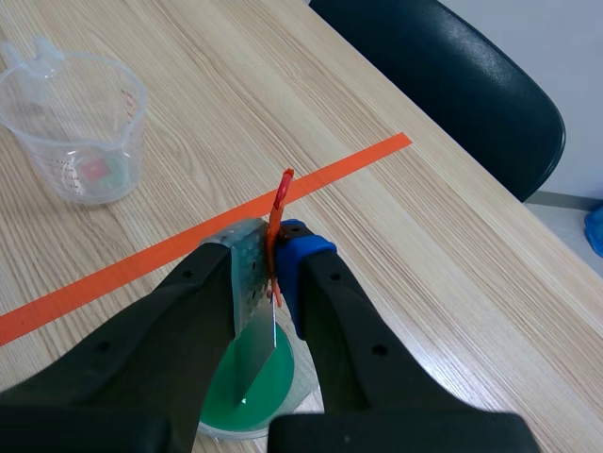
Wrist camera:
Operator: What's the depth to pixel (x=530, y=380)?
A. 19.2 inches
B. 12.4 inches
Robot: B
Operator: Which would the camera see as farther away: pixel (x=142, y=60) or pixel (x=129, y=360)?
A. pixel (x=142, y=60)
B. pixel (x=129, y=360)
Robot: A
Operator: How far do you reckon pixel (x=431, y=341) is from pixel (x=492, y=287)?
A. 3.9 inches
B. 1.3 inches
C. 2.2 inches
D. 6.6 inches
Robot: A
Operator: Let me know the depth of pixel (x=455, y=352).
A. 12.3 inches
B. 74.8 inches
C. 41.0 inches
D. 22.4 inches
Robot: A
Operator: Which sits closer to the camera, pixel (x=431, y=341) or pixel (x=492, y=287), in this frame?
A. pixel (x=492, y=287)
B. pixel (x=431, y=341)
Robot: B
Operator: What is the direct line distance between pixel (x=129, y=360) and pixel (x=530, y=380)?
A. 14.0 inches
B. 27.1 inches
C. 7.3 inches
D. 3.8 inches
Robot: A
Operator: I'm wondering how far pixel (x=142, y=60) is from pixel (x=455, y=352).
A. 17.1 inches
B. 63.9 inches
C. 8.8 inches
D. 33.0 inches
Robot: A
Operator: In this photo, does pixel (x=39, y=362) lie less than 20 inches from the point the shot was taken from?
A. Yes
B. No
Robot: A
